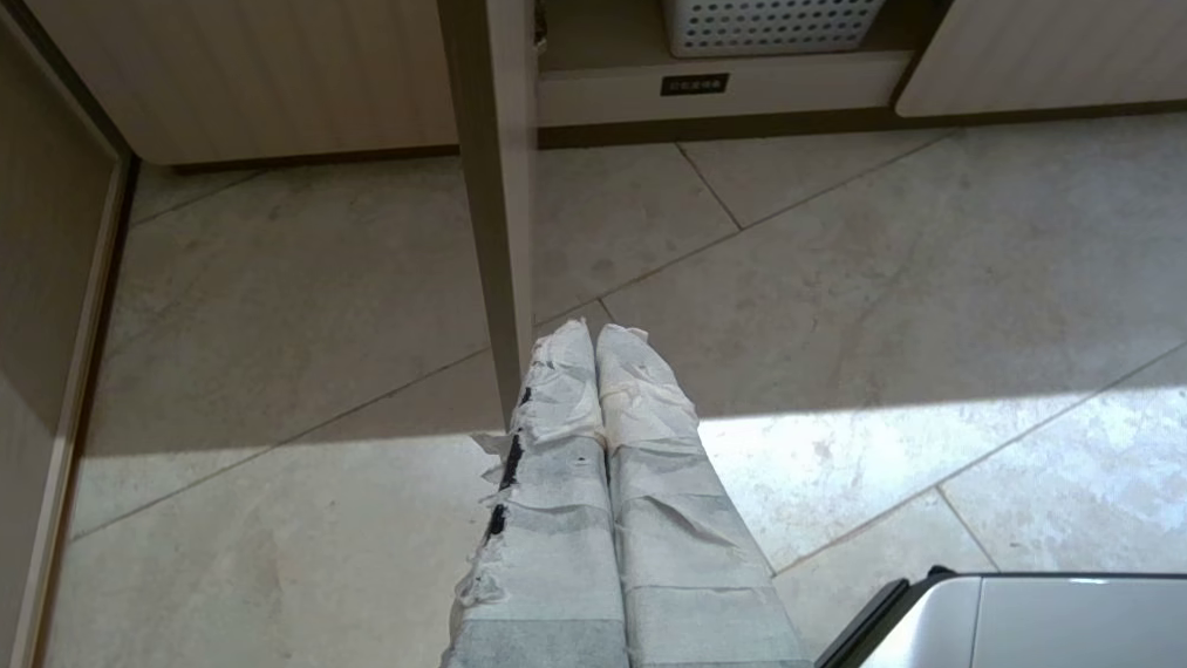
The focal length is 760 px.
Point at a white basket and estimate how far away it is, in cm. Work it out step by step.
Pixel: (739, 9)
Edges: (664, 12), (877, 12)
Size in pixels = 877 - 664 = 213 px
True size ≈ 22.5 cm
Depth = focal length · true size / size in pixels = 760 · 22.5 / 213 = 80.3 cm
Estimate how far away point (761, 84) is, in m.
0.81
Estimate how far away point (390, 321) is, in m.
0.81
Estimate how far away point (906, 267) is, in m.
0.82
